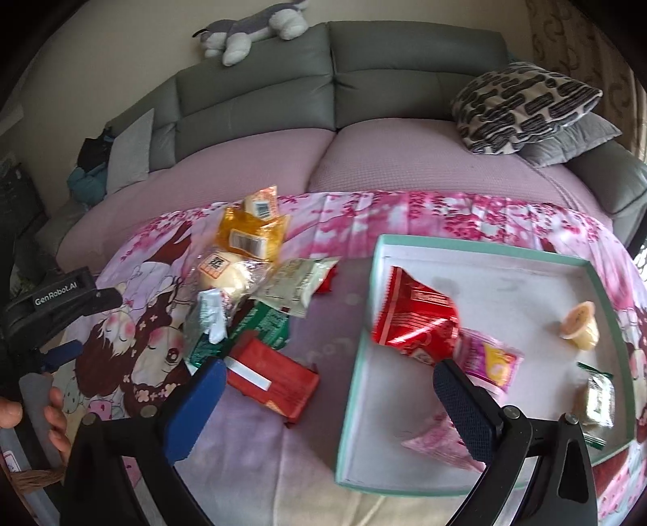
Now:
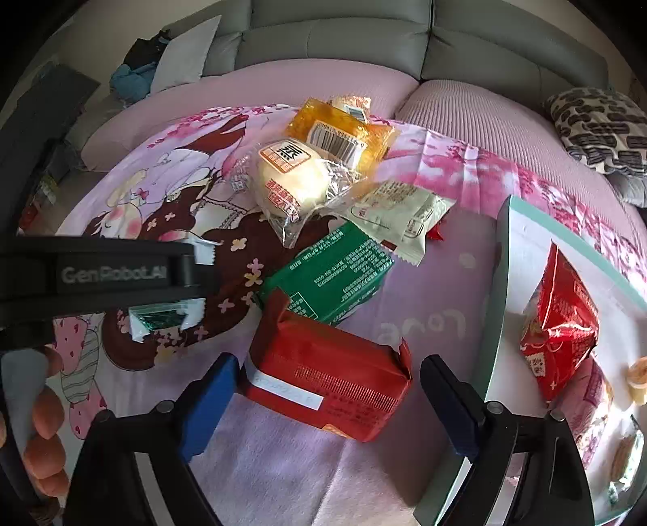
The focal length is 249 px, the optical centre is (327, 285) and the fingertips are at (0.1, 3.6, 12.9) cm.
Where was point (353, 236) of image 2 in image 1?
[262, 309]
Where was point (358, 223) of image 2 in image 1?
[264, 300]
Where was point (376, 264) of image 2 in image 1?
[276, 323]
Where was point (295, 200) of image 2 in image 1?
[226, 294]
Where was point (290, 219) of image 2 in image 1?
[226, 308]
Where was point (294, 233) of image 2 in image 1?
[230, 316]
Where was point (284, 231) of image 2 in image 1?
[225, 316]
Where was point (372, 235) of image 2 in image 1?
[274, 305]
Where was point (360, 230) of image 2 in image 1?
[266, 305]
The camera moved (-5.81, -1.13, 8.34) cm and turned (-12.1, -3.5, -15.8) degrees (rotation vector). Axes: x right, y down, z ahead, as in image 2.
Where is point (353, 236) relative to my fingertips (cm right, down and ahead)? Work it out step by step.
Same point in image 1: (262, 309)
Lens distortion: small
With the camera's turn undone = (262, 309) rotated by (12.1, 3.5, 15.8) degrees = (281, 240)
Disparity in x = 281 - 353 = -72 px
Pixels from centre = 281 - 327 = -46 px
Depth = (focal length * move right - pixels from centre * move ahead) / disparity = (249 * (-5.81) - (-46) * 8.34) / (-72) = (-1446.69 - (-383.64)) / (-72) = -1063.05 / (-72) = 14.8 cm
Right of the camera = (x - centre x) * depth / focal length = (353 - 327) * 14.8 / 249 = 1.5 cm
Down from the camera = (y - centre y) * depth / focal length = (236 - 285) * 14.8 / 249 = -2.9 cm
From the fingertips = (right, down, depth) - fingertips = (1.5, -2.9, 14.8) - (0.1, 3.6, 12.9) = (1.4, -6.5, 1.9) cm
Between the fingers? no
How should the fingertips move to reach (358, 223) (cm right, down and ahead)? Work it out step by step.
Same point in image 1: (264, 300)
Lens distortion: small
With the camera's turn undone = (264, 300) rotated by (12.1, 3.5, 15.8) degrees = (284, 232)
Disparity in x = 284 - 358 = -74 px
Pixels from centre = 284 - 327 = -43 px
Depth = (focal length * move right - pixels from centre * move ahead) / disparity = (249 * (-5.81) - (-43) * 8.34) / (-74) = (-1446.69 - (-358.62)) / (-74) = -1088.07 / (-74) = 14.7 cm
Right of the camera = (x - centre x) * depth / focal length = (358 - 327) * 14.7 / 249 = 1.8 cm
Down from the camera = (y - centre y) * depth / focal length = (223 - 285) * 14.7 / 249 = -3.7 cm
From the fingertips = (right, down, depth) - fingertips = (1.8, -3.7, 14.7) - (0.1, 3.6, 12.9) = (1.7, -7.3, 1.8) cm
Between the fingers? no
